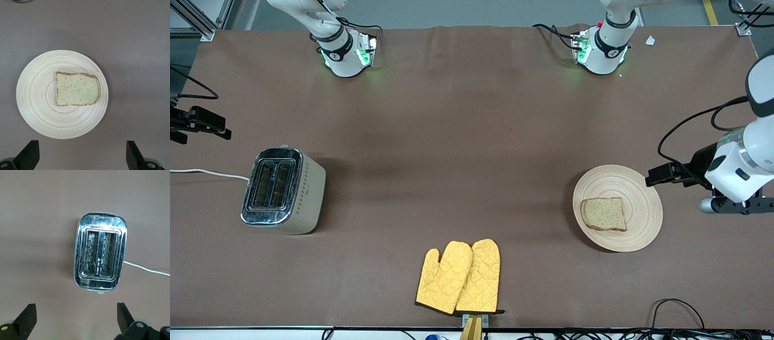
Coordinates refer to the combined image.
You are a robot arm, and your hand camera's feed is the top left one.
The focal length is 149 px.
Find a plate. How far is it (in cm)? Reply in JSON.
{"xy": [38, 96], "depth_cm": 50.2}
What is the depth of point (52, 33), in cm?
48.5
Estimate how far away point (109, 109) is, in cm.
56.1
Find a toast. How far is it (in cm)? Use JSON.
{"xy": [77, 89], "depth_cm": 49.4}
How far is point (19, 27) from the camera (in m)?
0.469
